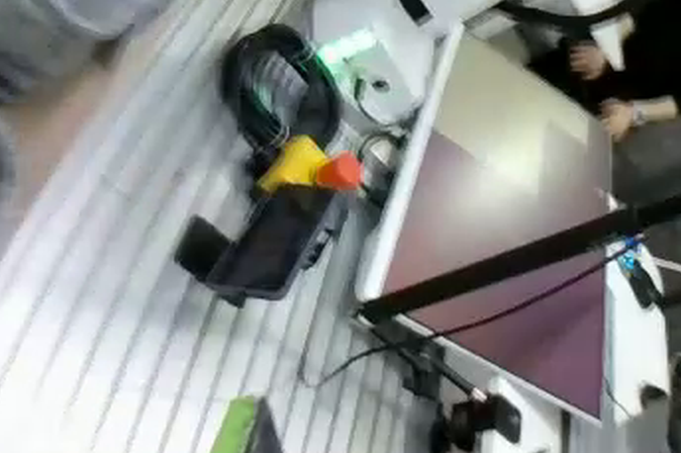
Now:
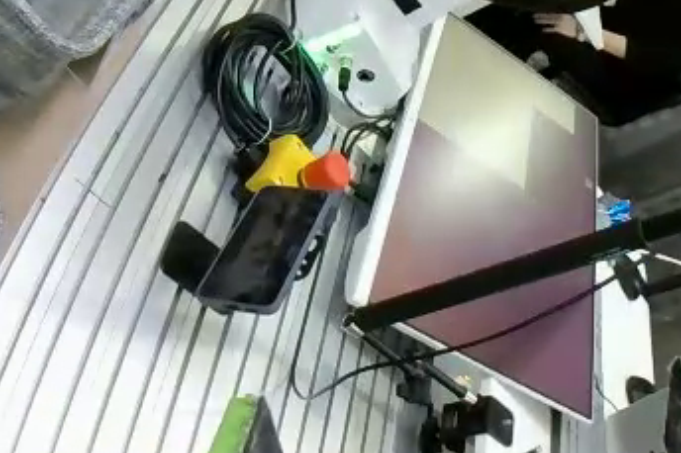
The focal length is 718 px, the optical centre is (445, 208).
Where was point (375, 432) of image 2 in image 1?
[383, 426]
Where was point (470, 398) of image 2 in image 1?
[478, 395]
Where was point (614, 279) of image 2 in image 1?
[625, 285]
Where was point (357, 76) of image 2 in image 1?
[372, 85]
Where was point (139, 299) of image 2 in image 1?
[152, 287]
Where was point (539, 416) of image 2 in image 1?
[548, 416]
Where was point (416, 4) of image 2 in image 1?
[427, 14]
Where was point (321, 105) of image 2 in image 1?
[335, 111]
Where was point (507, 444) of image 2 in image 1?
[515, 441]
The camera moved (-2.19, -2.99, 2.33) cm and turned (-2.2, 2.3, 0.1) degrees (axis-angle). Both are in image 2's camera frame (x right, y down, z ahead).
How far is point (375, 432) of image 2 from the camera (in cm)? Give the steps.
Match in image 1: (383, 426)
Lens distortion: too large to triangulate
Depth: about 77.2 cm
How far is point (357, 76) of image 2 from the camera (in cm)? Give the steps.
Match in image 1: (372, 85)
Lens distortion: small
Without the rotation = (372, 85) rotated by (2.2, -2.3, -0.1) degrees = (342, 56)
Parallax in y = 56 - 76 = -20 px
Pixels from centre = 56 - 208 = -152 px
Depth = (focal length * move down - pixels from centre * move ahead) / parallax = (718 * (-2.99) - (-152) * 2.33) / (-20) = (-2146.82 - (-354.16)) / (-20) = -1792.66 / (-20) = 89.6 cm
